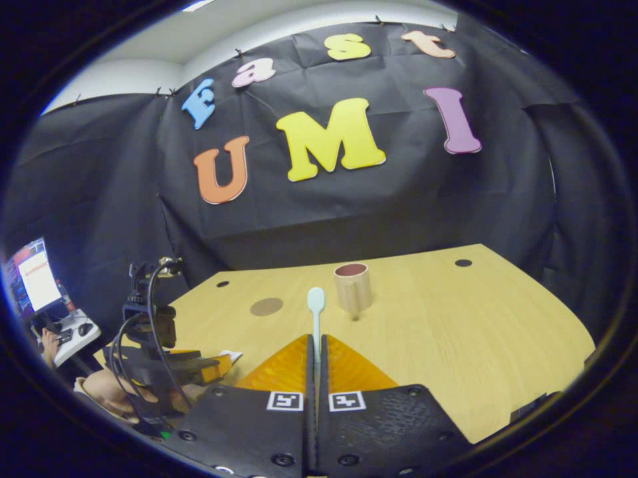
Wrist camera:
> is the cup at 351,287 nearer to camera compared to the point at 298,386
A. Yes
B. No
B
> Relative to the camera, is the pale toothbrush at 316,305 farther off than the point at 435,192?
A. No
B. Yes
A
> How far is the coaster at 266,307 from me, looking through this camera?
A. 9.5 inches
B. 20.4 inches
C. 4.4 inches
B
> If I drew a straight line from the point at 207,144 to the pale toothbrush at 316,305, how long would it be?
A. 27.4 inches
B. 39.9 inches
B
> Hey, which is nearer the camera, the point at 323,141 or the point at 205,261?
A. the point at 205,261
B. the point at 323,141
B
> Between the point at 478,333 and the point at 256,331, what's closest to the camera?
A. the point at 256,331
B. the point at 478,333
B
